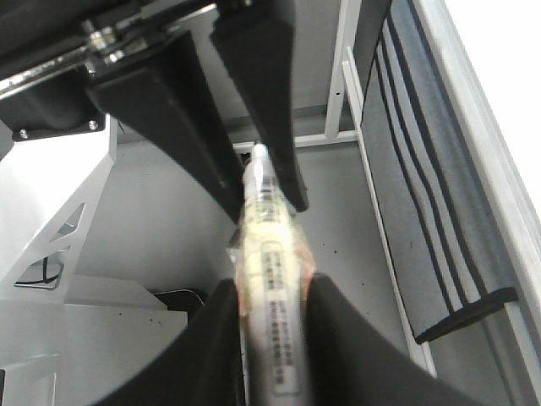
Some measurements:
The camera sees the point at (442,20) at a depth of 347 millimeters.
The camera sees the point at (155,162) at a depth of 1286 millimeters.
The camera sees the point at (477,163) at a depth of 305 millimeters.
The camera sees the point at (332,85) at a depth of 1001 millimeters.
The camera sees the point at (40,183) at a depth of 435 millimeters.
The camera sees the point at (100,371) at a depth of 575 millimeters.
